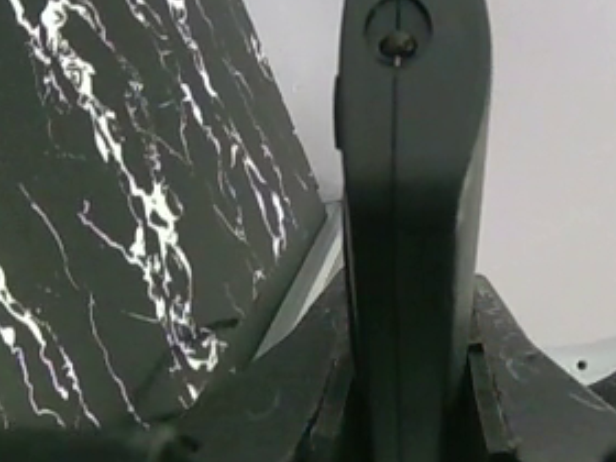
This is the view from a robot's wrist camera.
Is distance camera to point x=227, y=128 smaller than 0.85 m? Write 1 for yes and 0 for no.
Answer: 1
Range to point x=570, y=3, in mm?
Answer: approx. 691 mm
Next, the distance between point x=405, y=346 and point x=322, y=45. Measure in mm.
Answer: approx. 690 mm
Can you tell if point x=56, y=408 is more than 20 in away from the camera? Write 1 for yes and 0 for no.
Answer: 0
